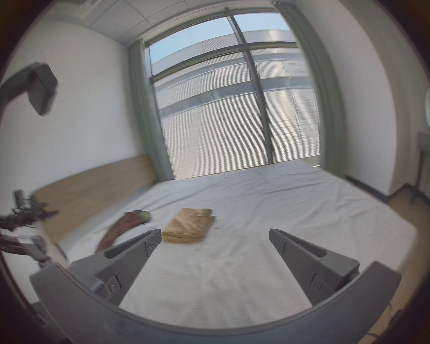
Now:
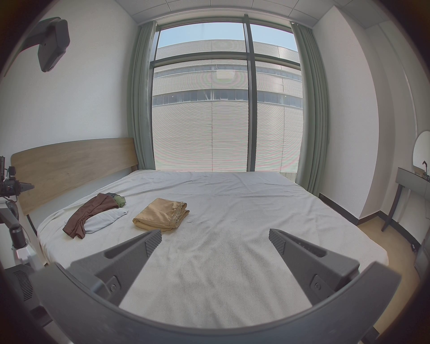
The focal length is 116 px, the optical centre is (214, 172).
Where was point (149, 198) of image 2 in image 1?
[174, 210]
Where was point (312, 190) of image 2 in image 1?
[339, 172]
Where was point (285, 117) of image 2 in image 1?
[294, 100]
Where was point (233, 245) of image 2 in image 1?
[264, 246]
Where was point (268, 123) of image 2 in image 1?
[279, 110]
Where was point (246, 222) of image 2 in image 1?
[275, 219]
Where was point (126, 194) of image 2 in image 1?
[151, 209]
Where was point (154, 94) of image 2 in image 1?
[161, 107]
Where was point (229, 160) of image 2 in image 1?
[247, 156]
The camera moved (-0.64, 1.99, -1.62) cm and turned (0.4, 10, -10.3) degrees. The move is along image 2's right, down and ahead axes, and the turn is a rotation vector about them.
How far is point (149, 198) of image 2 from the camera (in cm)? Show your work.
Match in image 1: (174, 210)
Lens distortion: too large to triangulate
Depth by eye: about 75.4 cm
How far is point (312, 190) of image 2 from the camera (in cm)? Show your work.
Match in image 1: (339, 172)
Lens distortion: too large to triangulate
Depth by eye: about 137.0 cm
